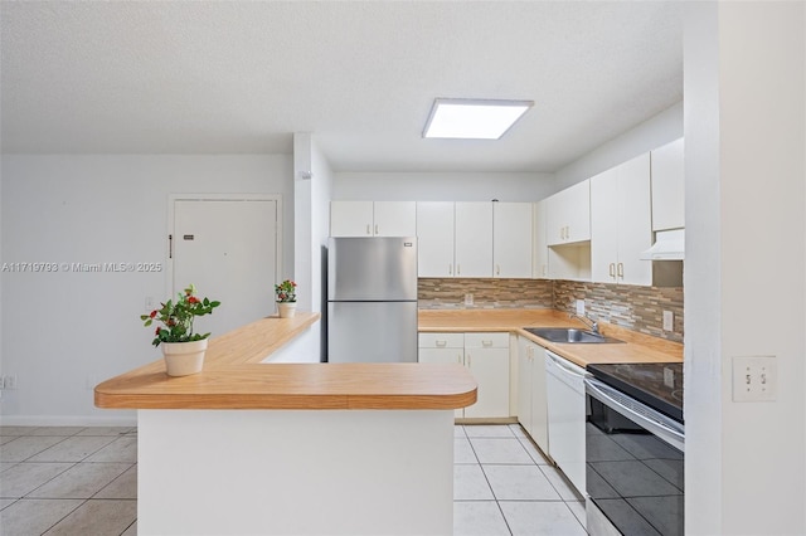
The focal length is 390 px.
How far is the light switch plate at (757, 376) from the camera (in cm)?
98.2
